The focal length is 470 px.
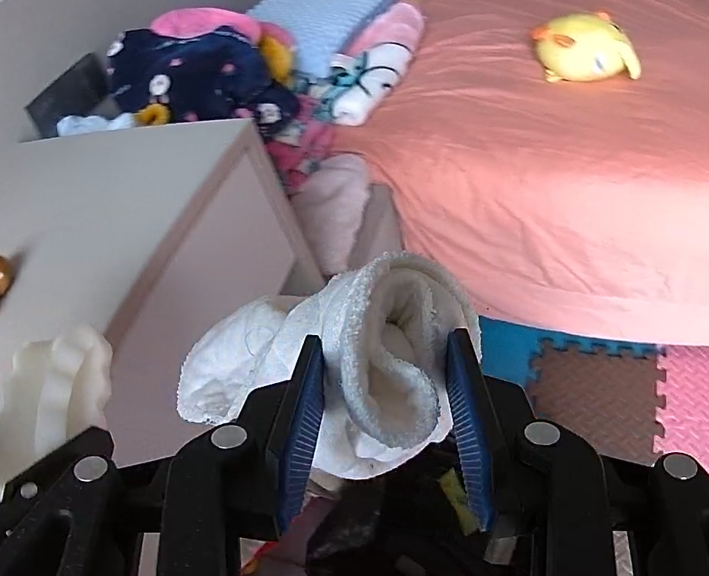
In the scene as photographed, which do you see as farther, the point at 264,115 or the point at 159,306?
the point at 264,115

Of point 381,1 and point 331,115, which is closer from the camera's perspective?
point 331,115

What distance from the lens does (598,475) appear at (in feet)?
0.21

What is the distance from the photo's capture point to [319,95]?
80.1 centimetres

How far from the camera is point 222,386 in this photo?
0.19m

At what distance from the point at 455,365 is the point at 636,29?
120.0 cm

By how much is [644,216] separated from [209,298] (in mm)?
654

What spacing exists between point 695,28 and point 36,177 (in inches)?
56.54

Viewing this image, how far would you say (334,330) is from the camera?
0.12 meters

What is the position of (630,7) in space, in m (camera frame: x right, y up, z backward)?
(0.758, 0.753, -0.947)

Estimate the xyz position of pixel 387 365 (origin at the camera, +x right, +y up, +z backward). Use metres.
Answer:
(0.008, -0.020, -0.118)

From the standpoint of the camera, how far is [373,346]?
11.7cm

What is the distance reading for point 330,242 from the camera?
27.14 inches

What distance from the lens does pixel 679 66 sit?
742mm

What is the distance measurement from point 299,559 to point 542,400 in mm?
599

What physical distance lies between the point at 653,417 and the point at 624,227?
431mm

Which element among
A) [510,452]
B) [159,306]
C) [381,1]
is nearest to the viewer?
[510,452]

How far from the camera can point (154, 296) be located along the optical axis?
1.057 ft

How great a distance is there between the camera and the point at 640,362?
2.882ft

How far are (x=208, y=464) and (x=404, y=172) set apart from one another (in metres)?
0.74

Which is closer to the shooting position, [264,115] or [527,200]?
[264,115]

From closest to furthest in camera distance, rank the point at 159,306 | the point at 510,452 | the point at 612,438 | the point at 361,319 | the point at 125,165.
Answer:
the point at 510,452, the point at 361,319, the point at 159,306, the point at 125,165, the point at 612,438

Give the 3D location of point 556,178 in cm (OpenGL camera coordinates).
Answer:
(31.9, 16.9, -67.4)
